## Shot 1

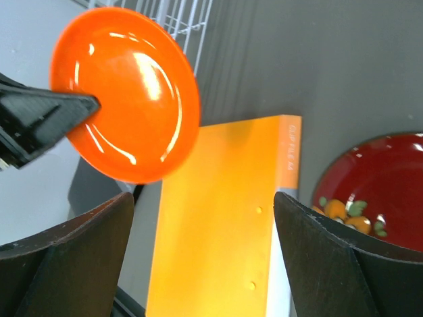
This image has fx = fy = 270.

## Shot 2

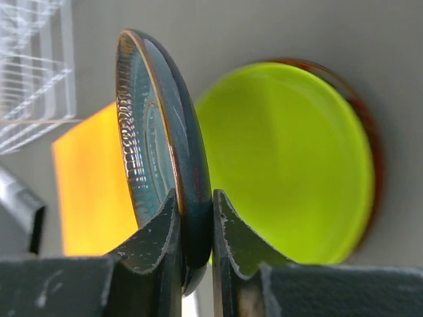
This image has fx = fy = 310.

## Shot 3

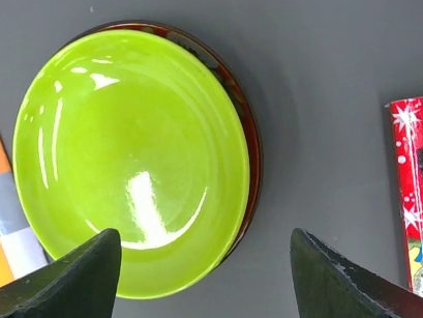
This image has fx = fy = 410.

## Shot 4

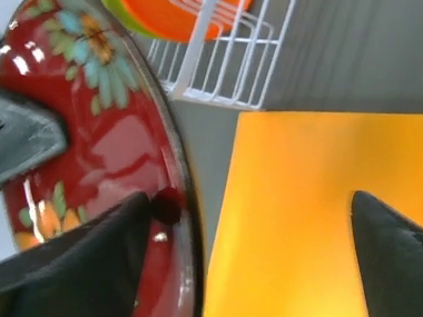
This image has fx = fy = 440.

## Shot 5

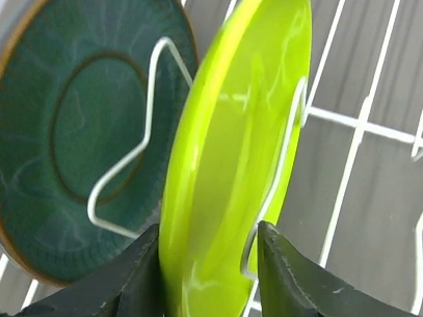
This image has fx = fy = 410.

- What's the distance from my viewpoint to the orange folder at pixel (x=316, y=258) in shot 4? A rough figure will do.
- 321 millimetres.
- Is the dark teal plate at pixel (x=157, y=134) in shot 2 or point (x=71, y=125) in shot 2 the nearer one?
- The dark teal plate at pixel (x=157, y=134) in shot 2.
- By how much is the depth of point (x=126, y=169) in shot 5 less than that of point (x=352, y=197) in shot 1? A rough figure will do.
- 63 millimetres.
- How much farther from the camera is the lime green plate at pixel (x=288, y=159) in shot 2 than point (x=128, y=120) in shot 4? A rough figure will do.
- 58 millimetres.
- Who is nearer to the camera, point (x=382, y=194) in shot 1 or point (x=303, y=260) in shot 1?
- Point (x=303, y=260) in shot 1.
